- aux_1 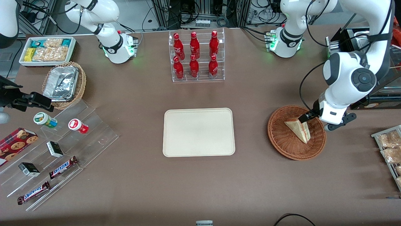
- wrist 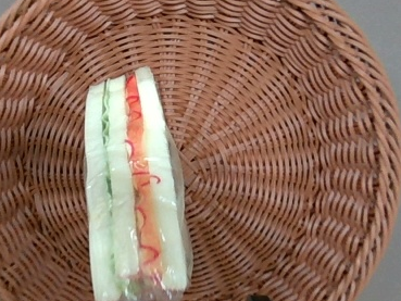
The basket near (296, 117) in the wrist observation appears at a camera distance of 312 mm.
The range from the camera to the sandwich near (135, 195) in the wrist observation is 221 mm.
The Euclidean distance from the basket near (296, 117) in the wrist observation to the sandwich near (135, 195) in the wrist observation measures 145 mm.
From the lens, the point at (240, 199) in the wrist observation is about 315 mm away.
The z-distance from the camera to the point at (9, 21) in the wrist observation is 248 mm.
